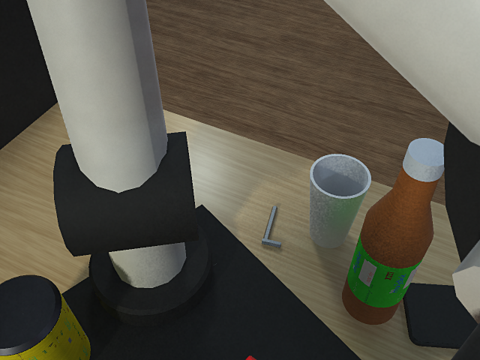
The camera sees the hex key near 269,229 at a depth of 58.0 centimeters.
The point at 466,210 is at a depth of 16.5 centimeters.
The hex key near 269,229 and the cup near 334,208 sit about 10.7 centimeters from each other.
